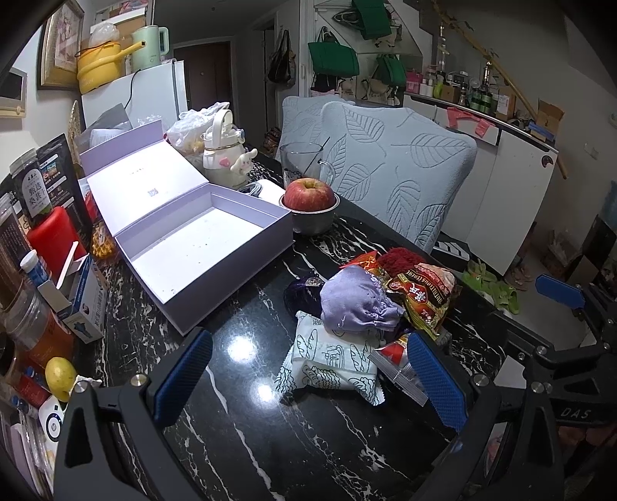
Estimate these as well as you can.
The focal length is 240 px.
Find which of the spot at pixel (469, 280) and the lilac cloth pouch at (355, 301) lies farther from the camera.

the spot at pixel (469, 280)

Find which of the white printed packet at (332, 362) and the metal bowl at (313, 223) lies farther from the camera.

the metal bowl

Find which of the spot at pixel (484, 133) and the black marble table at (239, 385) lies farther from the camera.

the spot at pixel (484, 133)

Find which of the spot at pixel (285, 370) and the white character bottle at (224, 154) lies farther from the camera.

the white character bottle at (224, 154)

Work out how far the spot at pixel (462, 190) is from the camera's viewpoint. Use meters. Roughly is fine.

~1.30m

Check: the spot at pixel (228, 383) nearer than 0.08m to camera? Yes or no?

no

